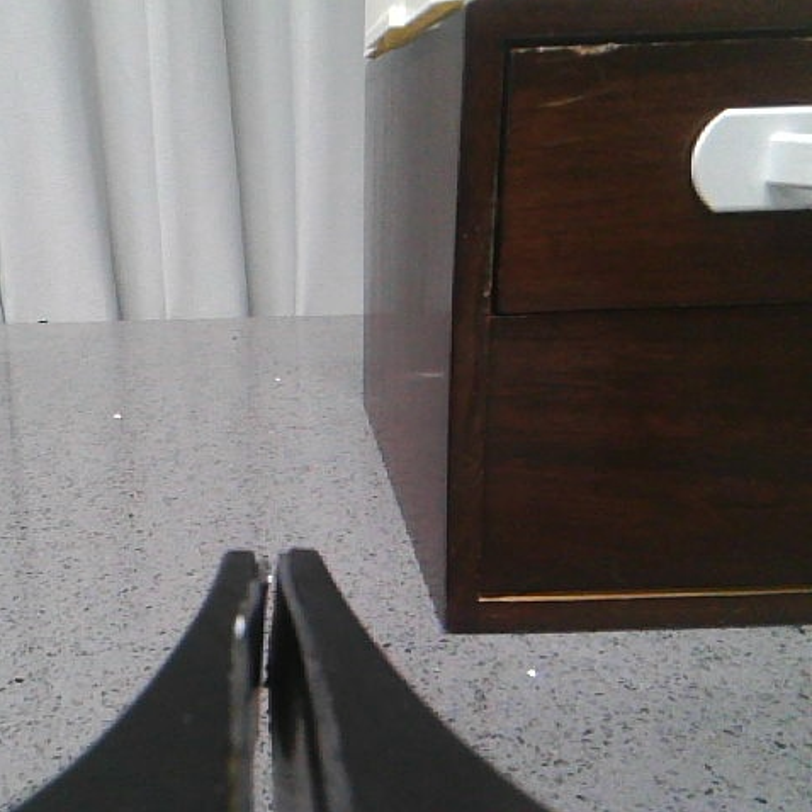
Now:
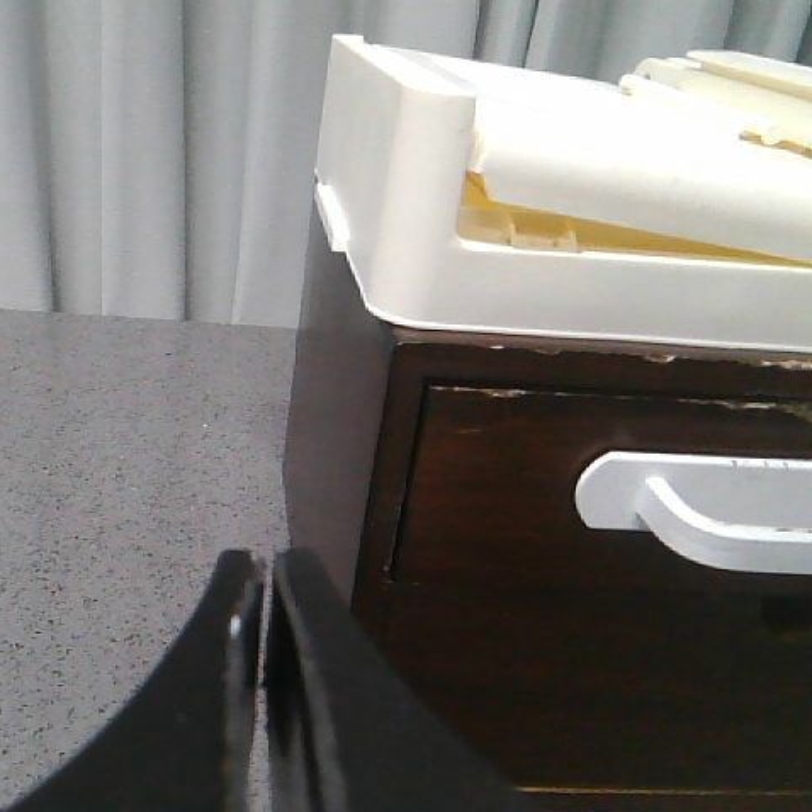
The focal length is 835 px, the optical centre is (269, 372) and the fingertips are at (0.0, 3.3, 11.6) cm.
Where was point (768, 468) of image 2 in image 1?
out of view
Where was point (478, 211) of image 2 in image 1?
out of view
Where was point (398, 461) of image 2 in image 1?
[485, 150]
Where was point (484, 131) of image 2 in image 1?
out of view
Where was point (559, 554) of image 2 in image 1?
[686, 258]
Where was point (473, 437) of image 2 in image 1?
[567, 110]
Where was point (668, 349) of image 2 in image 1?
out of view
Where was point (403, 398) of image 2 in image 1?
[484, 68]
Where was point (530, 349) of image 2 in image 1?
out of view
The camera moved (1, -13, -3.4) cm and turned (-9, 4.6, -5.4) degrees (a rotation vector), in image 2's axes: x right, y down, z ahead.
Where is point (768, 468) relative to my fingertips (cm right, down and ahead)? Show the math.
Match in image 1: out of view, so can't triangulate
Depth ≈ 27.9 cm
Right of the camera ≈ 16.5 cm
Down from the camera ≈ 3.2 cm
Offset = (right, down, depth) − fingertips = (16.5, 3.2, 27.9) − (0.0, 3.3, 11.6) = (16.5, -0.1, 16.3) cm
Between the fingers? no
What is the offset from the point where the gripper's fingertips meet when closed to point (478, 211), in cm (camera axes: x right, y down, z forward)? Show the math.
Match in image 1: out of view, so can't triangulate
Depth ≈ 26.1 cm
Right of the camera = (x − centre x) × depth / focal length = (478 − 269) × 26.1 / 835 = 6.5 cm
Down from the camera = (y − centre y) × depth / focal length = (211 − 372) × 26.1 / 835 = -5.0 cm
Offset = (right, down, depth) − fingertips = (6.5, -5.0, 26.1) − (0.0, 3.3, 11.6) = (6.5, -8.3, 14.5) cm
Between the fingers? no
